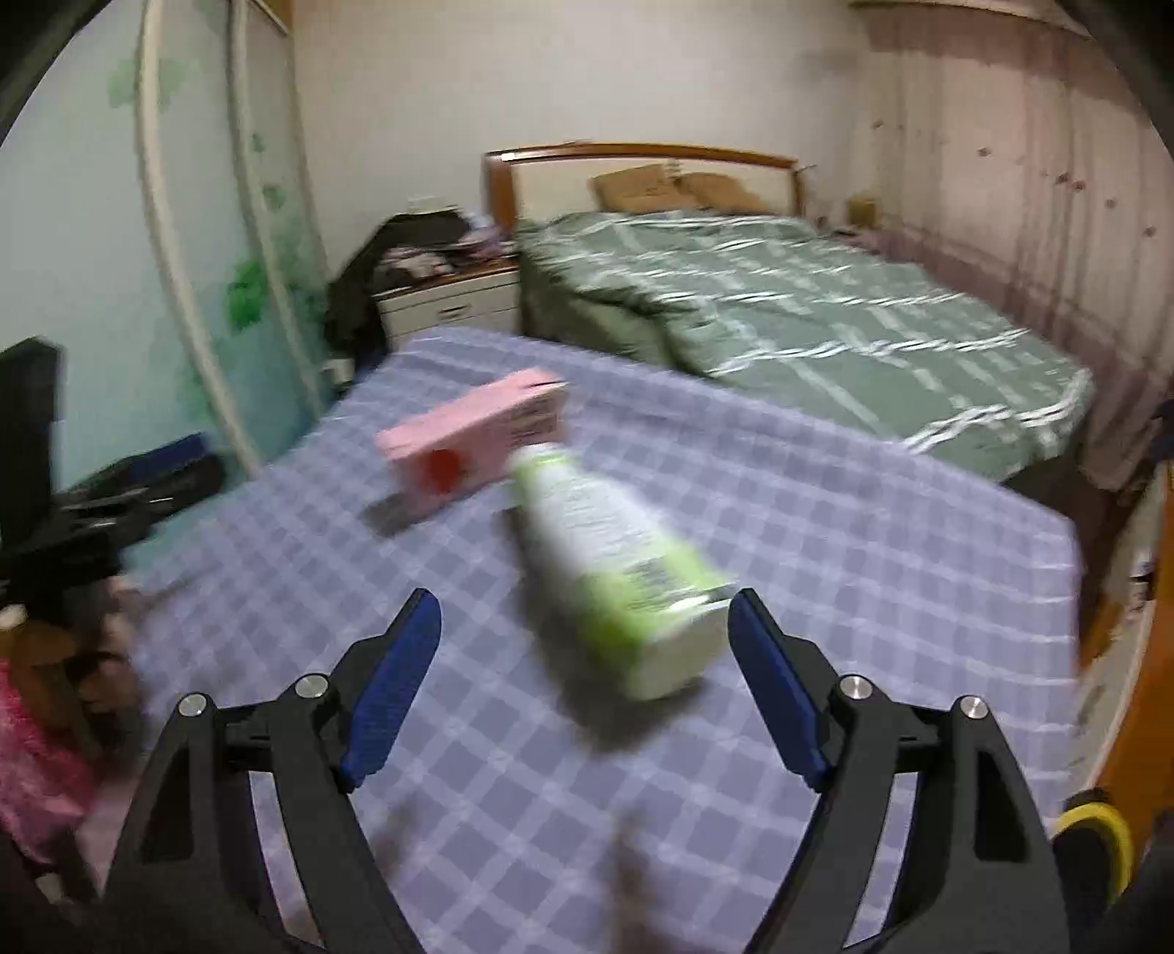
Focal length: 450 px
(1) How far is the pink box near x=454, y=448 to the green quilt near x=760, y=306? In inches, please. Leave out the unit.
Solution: 40.4
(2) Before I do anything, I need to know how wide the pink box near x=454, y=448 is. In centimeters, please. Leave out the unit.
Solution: 5.9
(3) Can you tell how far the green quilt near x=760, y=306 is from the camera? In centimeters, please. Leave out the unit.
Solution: 103.1
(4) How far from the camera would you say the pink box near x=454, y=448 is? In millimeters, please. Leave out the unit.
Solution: 264
